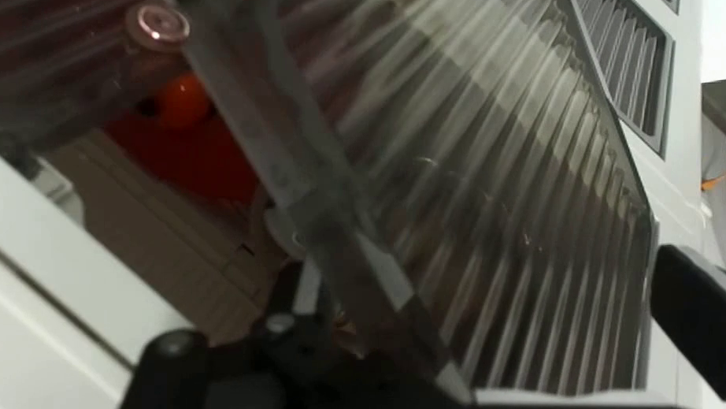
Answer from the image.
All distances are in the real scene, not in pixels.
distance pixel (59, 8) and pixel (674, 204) Approx. 30.0cm
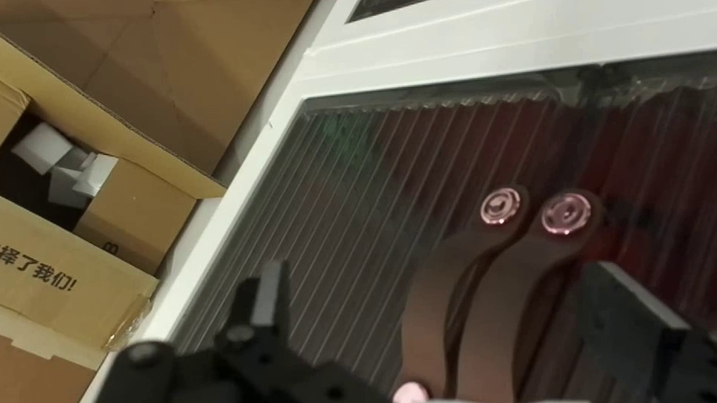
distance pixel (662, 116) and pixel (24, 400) Approx. 106.4cm
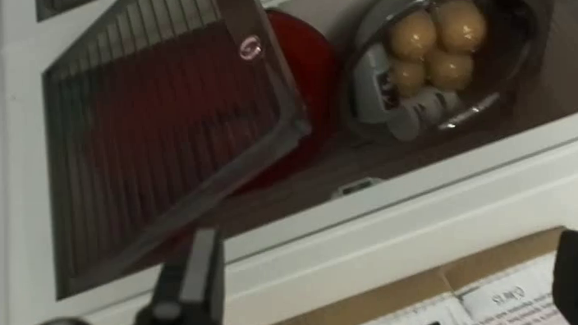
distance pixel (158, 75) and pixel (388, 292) Approx. 22.7cm
